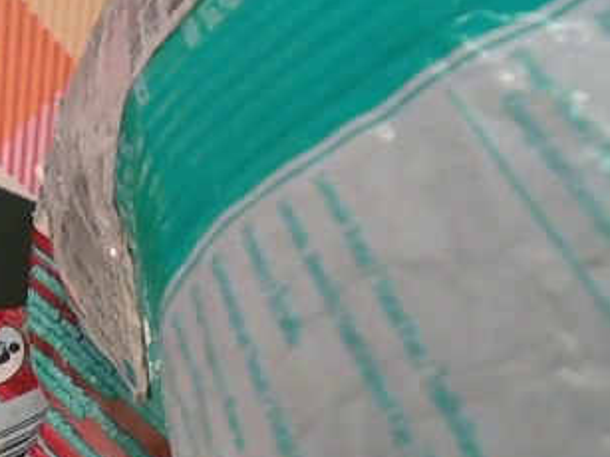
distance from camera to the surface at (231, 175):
6.0 centimeters
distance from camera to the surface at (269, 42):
6.0 centimeters
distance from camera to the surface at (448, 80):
5.3 centimeters
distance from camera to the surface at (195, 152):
6.3 centimeters
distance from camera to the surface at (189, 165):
6.3 centimeters
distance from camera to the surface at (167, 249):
6.5 centimeters
